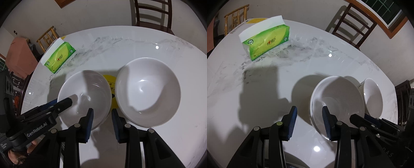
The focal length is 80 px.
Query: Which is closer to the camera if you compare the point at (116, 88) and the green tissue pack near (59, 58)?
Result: Should be the point at (116, 88).
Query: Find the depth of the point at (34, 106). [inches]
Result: 11.1 inches.
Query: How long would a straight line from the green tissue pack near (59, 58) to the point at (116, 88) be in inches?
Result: It's about 10.3 inches.
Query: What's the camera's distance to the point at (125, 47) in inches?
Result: Its depth is about 8.6 inches.
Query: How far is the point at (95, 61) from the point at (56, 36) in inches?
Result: It comes to 46.8 inches.
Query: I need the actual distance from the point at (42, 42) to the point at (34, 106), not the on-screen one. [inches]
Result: My estimate is 62.6 inches.
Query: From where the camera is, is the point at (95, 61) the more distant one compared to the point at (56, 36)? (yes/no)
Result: No
